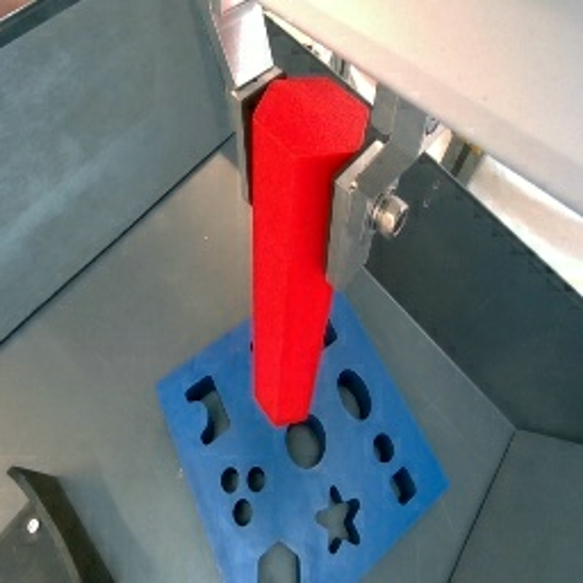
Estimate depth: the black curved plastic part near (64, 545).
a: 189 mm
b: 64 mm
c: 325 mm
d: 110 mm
c
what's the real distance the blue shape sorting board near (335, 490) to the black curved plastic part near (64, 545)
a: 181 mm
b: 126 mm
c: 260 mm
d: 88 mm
c
